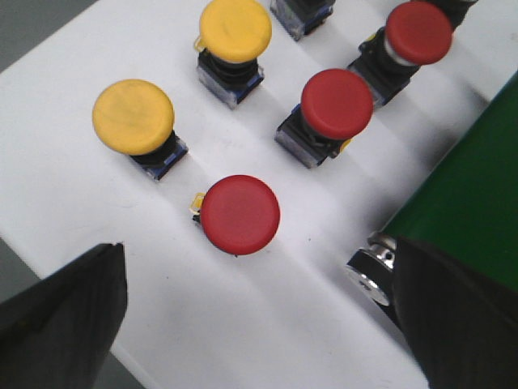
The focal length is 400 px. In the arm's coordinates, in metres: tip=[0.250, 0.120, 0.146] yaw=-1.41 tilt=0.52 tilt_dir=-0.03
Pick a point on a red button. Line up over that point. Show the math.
Red button: pixel (239, 212)
Going straight down, the gripper lands at: (227, 262)
Offset right in the image ≈ 0.000 m
Offset up in the image ≈ 0.027 m
Image right, in the arm's axes = (cos(yaw), sin(yaw)) = (cos(-1.41), sin(-1.41)) = (0.160, -0.987)
Image up, in the arm's axes = (-sin(yaw), cos(yaw)) = (0.987, 0.160)
Move = offset right · image right + offset up · image up = 0.000 · (0.160, -0.987) + 0.027 · (0.987, 0.160) = (0.027, 0.004) m
Goal = tip + move = (0.250, 0.120) + (0.027, 0.004) = (0.277, 0.124) m
Length of the move = √(0.027² + 0.004²) = 0.027 m
Lined up already (within 0.02 m)? 0.027 ≥ 0.02, so no
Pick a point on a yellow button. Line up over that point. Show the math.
Yellow button: pixel (133, 113)
Going straight down, the gripper lands at: (227, 262)
Offset right in the image ≈ -0.052 m
Offset up in the image ≈ 0.073 m
Image right, in the arm's axes = (cos(yaw), sin(yaw)) = (cos(-1.41), sin(-1.41)) = (0.160, -0.987)
Image up, in the arm's axes = (-sin(yaw), cos(yaw)) = (0.987, 0.160)
Move = offset right · image right + offset up · image up = -0.052 · (0.160, -0.987) + 0.073 · (0.987, 0.160) = (0.064, 0.063) m
Goal = tip + move = (0.250, 0.120) + (0.064, 0.063) = (0.314, 0.183) m
Length of the move = √(0.064² + 0.063²) = 0.090 m
Lined up already (within 0.02 m)? 0.090 ≥ 0.02, so no
